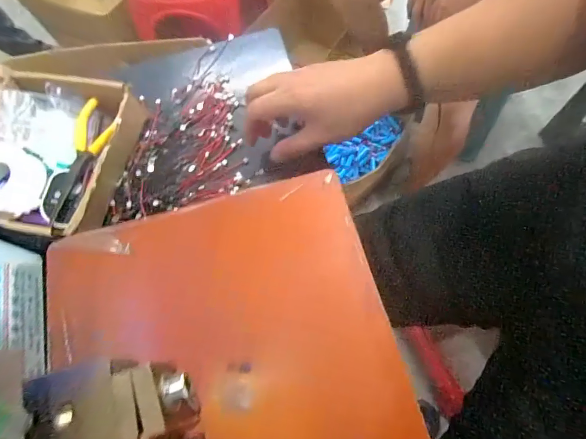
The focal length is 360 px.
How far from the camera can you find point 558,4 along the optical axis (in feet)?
0.94

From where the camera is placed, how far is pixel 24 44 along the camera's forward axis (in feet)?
4.21

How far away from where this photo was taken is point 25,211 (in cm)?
35.4

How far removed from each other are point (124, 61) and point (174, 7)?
7.47 inches

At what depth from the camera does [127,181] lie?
0.39 metres

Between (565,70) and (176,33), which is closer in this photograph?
(565,70)

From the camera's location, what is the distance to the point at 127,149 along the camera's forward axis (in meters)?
0.40

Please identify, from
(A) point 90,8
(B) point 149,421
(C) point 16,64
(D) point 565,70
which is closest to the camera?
(B) point 149,421

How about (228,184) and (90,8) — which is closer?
(228,184)

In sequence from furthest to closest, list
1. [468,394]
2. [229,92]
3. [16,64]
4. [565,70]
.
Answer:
[16,64], [229,92], [468,394], [565,70]

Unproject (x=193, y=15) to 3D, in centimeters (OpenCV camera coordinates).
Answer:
(-25.6, -52.7, 93.0)

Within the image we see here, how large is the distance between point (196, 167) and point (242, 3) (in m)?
0.89

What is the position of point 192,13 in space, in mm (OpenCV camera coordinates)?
(-256, -529, 927)

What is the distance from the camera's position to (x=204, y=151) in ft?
1.29

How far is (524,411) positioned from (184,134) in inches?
17.98

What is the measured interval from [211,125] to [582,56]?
37.2 centimetres

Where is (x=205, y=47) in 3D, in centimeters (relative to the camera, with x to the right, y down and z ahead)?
(-20.1, -39.9, 83.3)

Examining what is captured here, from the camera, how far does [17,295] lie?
0.27 meters

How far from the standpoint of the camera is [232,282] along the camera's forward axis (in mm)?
265

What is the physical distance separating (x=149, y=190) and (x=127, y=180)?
0.03 m

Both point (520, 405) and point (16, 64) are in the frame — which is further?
point (16, 64)

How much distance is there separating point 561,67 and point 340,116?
21.7 centimetres

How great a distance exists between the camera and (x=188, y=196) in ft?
1.23
